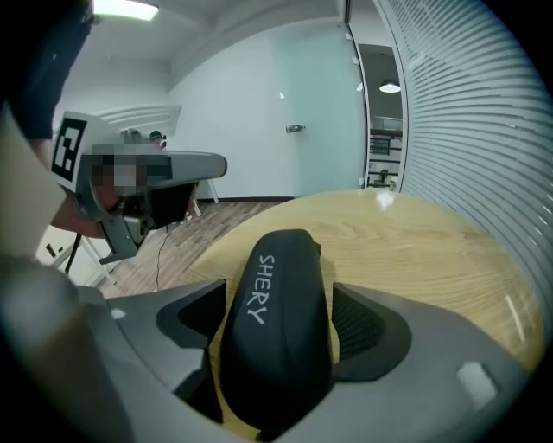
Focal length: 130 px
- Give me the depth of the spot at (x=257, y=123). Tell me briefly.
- The estimated depth of the spot at (x=257, y=123) from the camera is 148.3 centimeters.
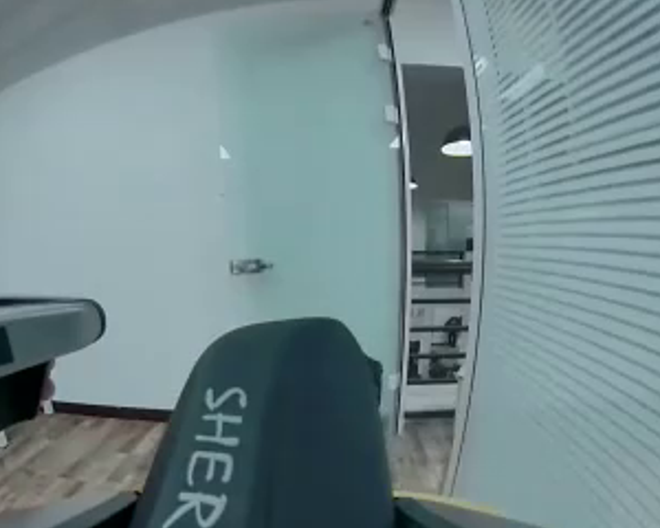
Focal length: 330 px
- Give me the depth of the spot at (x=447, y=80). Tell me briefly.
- The estimated depth of the spot at (x=447, y=80) from the camera is 200.8 centimeters.
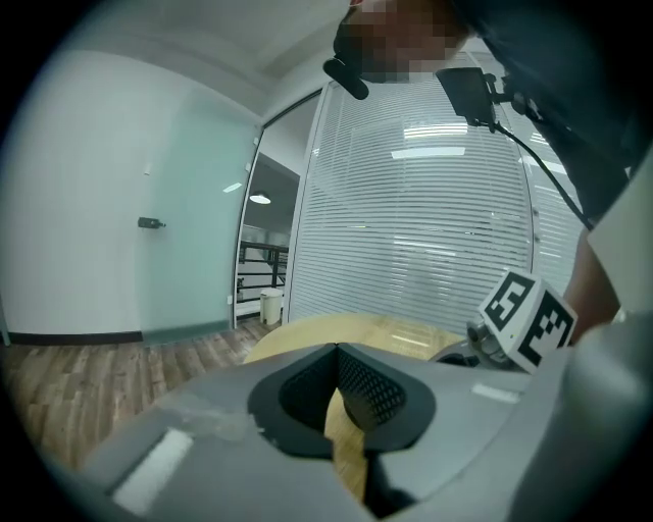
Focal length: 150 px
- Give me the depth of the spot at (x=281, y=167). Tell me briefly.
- The estimated depth of the spot at (x=281, y=167) from the camera is 229.0 centimeters.
